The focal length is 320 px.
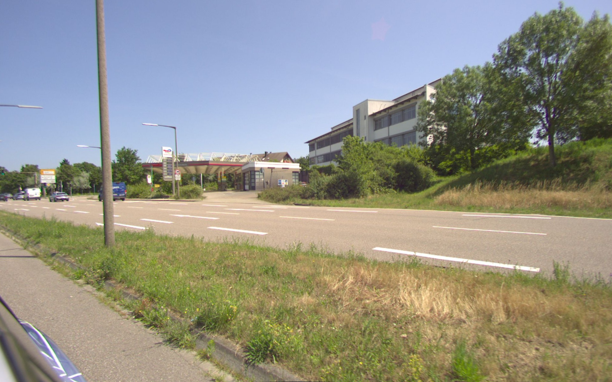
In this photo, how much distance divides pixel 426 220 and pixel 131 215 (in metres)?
17.3

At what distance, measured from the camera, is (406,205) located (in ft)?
57.5

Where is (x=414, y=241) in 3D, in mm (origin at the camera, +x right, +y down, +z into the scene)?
(2882, 1274, 8074)

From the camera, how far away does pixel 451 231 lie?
9.28 m

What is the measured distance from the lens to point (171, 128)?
3802 cm

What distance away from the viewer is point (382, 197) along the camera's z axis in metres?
25.3

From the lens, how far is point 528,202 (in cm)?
1459

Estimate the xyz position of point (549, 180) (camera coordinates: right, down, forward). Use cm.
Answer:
(1544, -56, 1977)

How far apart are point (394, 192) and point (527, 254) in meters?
21.7

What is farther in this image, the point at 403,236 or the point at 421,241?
the point at 403,236

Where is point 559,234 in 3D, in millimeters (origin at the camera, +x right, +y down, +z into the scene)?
(6602, 1113, 8116)

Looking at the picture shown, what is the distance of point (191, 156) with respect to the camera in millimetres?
59090

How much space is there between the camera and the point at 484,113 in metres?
26.7

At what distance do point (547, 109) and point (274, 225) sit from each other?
20.1 m

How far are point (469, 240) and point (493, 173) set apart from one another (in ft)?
59.1

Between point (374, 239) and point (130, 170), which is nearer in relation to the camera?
point (374, 239)

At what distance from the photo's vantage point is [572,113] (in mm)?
17573

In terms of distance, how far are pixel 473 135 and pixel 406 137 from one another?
2302cm

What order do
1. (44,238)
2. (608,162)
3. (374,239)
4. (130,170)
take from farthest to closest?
1. (130,170)
2. (608,162)
3. (44,238)
4. (374,239)

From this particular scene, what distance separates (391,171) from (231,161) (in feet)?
158

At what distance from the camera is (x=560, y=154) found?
21.9 m

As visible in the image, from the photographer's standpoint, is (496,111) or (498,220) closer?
(498,220)

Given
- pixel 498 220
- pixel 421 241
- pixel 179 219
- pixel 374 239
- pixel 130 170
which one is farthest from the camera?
pixel 130 170
